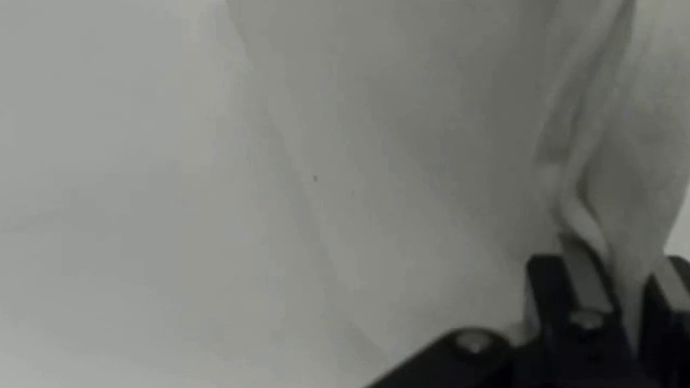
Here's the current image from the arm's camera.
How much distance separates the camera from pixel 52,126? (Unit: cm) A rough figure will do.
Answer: About 30 cm.
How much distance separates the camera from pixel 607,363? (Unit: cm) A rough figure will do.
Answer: About 11 cm.
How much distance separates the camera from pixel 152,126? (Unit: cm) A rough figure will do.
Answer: About 31 cm.
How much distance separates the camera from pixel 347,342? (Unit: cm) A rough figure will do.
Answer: About 35 cm.
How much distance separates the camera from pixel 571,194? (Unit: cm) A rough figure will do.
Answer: About 15 cm.
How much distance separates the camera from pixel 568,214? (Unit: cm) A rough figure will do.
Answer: About 15 cm.
